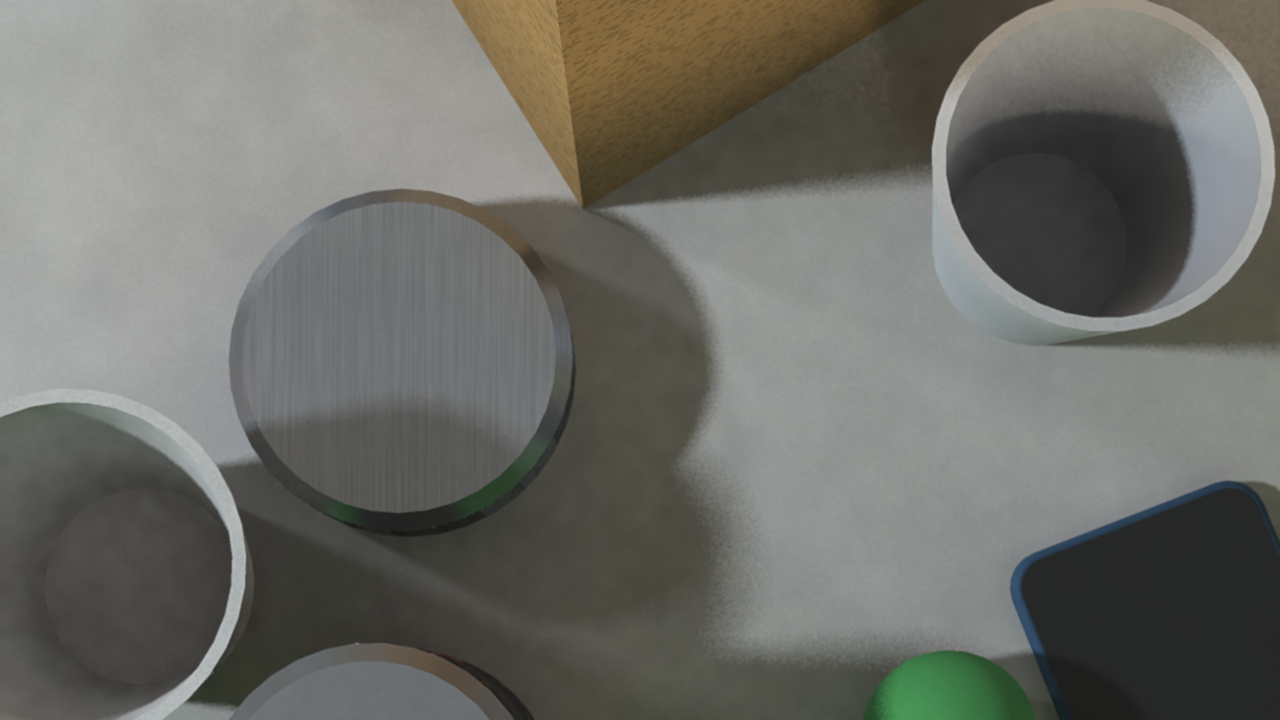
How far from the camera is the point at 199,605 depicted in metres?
0.703

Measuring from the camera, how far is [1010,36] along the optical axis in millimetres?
613

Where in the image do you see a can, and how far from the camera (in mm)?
[403,362], 680 mm

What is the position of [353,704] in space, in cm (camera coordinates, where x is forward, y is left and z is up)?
(59.5, 6.2, -7.4)

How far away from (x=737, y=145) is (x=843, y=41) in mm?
39

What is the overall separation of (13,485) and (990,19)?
27.7 cm

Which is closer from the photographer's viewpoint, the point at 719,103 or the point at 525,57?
the point at 525,57

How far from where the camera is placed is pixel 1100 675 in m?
0.696

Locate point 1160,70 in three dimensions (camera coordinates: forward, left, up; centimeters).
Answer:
(63.8, -12.0, 6.7)

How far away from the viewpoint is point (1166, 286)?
25.55 inches

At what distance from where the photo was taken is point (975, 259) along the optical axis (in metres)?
0.606

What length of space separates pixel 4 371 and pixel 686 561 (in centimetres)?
18.3

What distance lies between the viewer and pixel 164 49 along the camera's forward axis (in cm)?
72.5

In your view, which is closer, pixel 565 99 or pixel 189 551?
pixel 565 99

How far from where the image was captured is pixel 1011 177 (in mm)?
716

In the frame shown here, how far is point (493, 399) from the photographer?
2.226 feet

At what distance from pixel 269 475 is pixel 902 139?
0.609 feet
